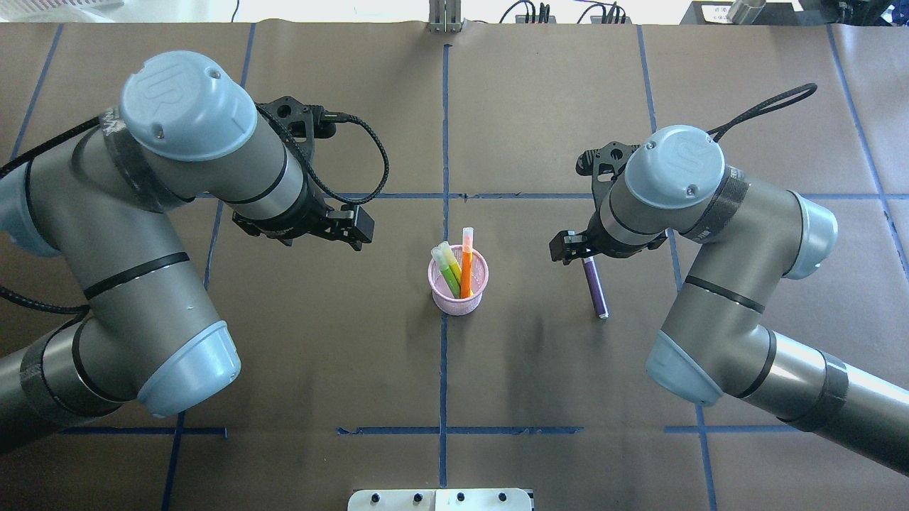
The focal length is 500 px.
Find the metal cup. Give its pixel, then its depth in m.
(742, 12), 1.072 m
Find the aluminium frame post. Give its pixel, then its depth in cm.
(444, 15), 99.2 cm
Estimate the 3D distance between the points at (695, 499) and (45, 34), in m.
1.472
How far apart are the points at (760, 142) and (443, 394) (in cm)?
75.5
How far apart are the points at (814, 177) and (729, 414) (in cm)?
48.0
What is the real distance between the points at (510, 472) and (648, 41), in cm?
87.5
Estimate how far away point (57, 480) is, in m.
0.722
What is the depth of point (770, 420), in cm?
76.5
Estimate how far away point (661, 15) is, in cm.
119.3
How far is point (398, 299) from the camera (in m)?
0.827
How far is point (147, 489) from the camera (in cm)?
71.8
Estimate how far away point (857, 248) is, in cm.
86.6
